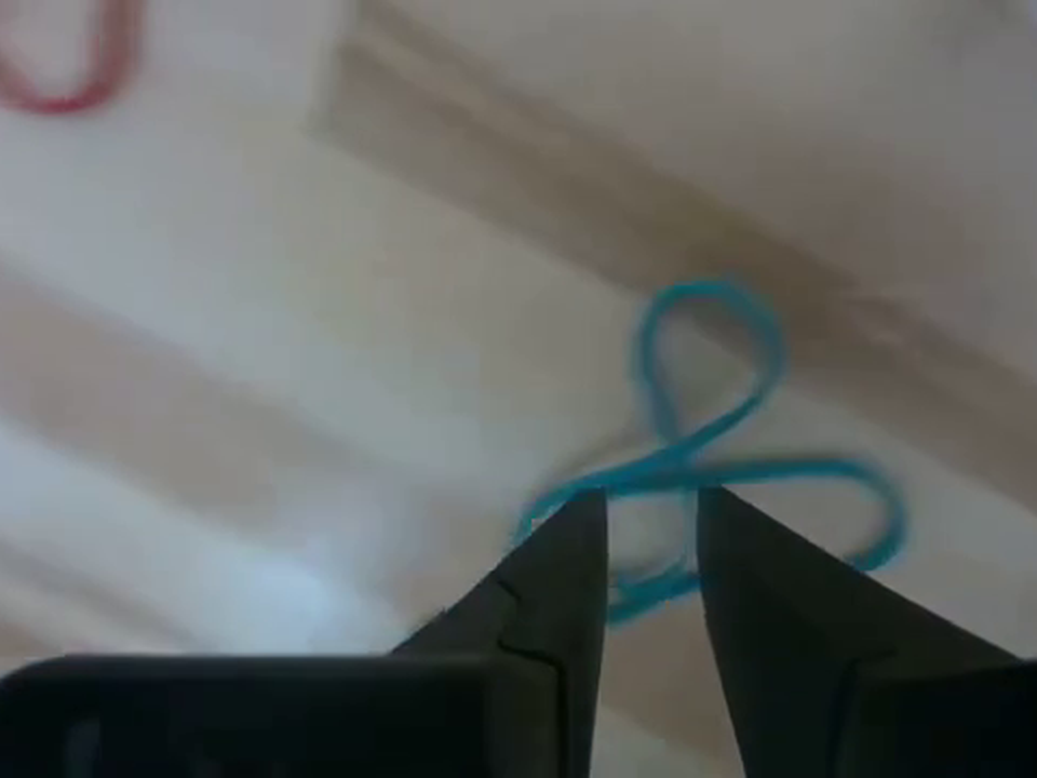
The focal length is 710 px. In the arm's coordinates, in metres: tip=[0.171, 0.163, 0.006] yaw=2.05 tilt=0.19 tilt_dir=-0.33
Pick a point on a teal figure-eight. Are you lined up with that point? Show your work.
Teal figure-eight: pixel (752, 474)
Spot straight below the gripper: (659, 442)
Offset right in the image ~ 0.017 m
Offset up in the image ~ -0.006 m
Image right, in the arm's axes = (cos(yaw), sin(yaw)) = (cos(2.05), sin(2.05)) = (-0.461, 0.887)
Image up, in the arm's axes = (-sin(yaw), cos(yaw)) = (-0.887, -0.461)
Move = offset right * image right + offset up * image up = 0.017 * (-0.461, 0.887) + (-0.006) * (-0.887, -0.461) = (-0.003, 0.018) m
Goal = tip + move = (0.171, 0.163) + (-0.003, 0.018) = (0.168, 0.181) m
Length of the move = sqrt((-0.003)**2 + 0.018**2) = 0.018 m
Lined up (within 0.02 m)? 0.018 < 0.02, so yes
